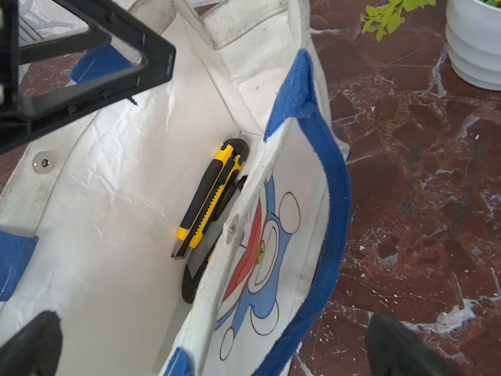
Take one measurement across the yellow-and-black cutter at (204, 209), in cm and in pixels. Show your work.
Real size ≈ 15.1 cm
Edges: (183, 257), (238, 138)
Apparent size = √((238 - 183)² + (257 - 138)²) = 131 px
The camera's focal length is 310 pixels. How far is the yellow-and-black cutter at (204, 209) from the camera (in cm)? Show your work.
Depth = focal length × real size / apparent size = 310 × 15.1 / 131 = 35.7 cm
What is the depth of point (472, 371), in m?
0.25
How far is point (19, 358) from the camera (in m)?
0.08
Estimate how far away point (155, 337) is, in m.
0.32
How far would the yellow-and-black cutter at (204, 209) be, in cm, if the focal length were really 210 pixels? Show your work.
Depth = focal length × real size / apparent size = 210 × 15.1 / 131 = 24.2 cm
